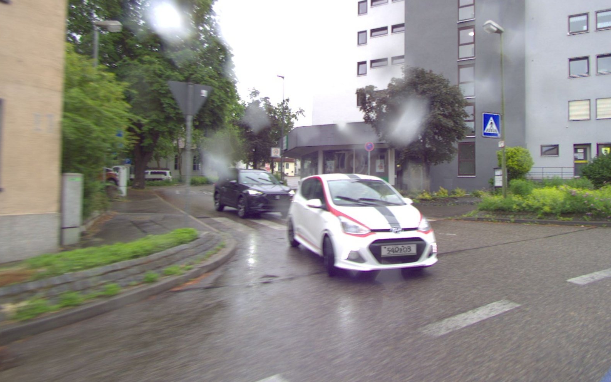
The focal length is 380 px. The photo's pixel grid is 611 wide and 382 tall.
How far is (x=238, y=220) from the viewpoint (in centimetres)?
1228

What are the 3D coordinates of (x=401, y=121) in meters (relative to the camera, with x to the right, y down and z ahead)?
(4.71, -3.26, 18.30)

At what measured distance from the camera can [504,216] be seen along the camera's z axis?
1150cm

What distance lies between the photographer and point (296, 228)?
304 inches

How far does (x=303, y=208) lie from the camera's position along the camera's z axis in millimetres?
7289

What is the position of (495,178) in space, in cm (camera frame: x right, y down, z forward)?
(1199, -74, 2360)

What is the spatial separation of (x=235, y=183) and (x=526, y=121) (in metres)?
21.1

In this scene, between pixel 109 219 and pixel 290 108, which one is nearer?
pixel 109 219

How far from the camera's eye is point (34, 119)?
7189 mm

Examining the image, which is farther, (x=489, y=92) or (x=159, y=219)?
(x=489, y=92)

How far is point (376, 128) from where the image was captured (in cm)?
2111

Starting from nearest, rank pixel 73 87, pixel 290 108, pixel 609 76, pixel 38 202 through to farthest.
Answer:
pixel 38 202, pixel 73 87, pixel 609 76, pixel 290 108

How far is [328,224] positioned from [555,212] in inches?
346

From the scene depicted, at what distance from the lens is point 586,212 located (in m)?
10.7

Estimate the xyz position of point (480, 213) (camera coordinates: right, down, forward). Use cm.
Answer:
(569, 71, 1219)

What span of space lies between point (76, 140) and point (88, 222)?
2.41 metres

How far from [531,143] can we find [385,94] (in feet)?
43.7

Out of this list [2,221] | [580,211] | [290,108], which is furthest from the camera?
[290,108]

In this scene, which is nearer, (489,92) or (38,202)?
(38,202)

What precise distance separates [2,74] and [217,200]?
367 inches

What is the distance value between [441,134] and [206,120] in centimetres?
1411

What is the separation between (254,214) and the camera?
13827 millimetres

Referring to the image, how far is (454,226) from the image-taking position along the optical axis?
34.8 ft
